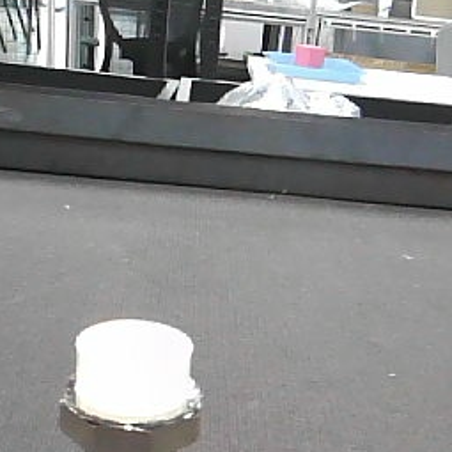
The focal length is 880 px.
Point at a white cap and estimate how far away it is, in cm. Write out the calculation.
Location: (135, 362)
Edge pixels: (77, 371), (188, 371)
Span in pixels = 188 − 77 = 111 px
True span ≈ 4.0 cm
Distance from the camera = focal length × true span / span in pixels = 880 × 4.0 / 111 = 31.7 cm
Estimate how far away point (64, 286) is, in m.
0.585
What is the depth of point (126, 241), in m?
0.696
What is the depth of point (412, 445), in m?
0.434
